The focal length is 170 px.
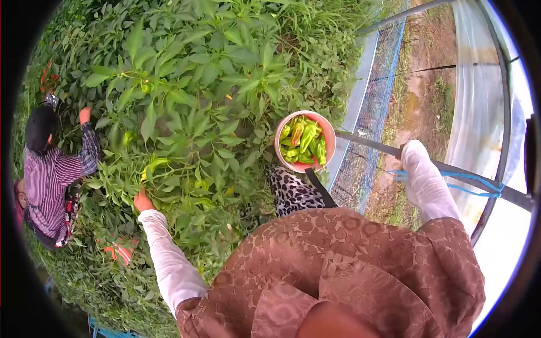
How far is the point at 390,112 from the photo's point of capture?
5.250ft

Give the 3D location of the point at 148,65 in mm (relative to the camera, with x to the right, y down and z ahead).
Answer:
(-419, -309, 399)

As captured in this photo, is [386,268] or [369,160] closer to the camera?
[386,268]

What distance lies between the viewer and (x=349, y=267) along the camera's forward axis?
14.4 centimetres

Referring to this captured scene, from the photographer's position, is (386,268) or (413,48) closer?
(386,268)

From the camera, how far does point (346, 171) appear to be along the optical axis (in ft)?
5.313

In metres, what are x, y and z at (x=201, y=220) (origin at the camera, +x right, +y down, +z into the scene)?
(-0.290, 0.246, 0.606)

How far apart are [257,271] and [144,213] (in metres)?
0.361

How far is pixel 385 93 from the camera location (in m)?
1.482

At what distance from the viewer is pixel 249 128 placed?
106.5 centimetres

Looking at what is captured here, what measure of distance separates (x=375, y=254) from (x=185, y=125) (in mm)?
569

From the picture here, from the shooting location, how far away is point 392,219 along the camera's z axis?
7.596 ft

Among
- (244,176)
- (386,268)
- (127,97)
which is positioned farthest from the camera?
(244,176)

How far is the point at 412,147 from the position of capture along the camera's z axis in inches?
15.28

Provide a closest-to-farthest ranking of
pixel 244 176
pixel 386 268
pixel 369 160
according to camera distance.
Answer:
pixel 386 268, pixel 244 176, pixel 369 160

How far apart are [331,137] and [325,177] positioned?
262mm

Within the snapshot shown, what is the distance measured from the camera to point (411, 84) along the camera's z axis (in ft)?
6.112

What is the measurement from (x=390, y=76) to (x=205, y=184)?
203.1cm

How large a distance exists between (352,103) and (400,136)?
5.971 feet

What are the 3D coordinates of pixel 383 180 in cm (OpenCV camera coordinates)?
(153.8, 32.0, 210.0)

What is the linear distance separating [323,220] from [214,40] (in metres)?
0.477

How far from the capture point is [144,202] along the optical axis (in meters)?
0.385
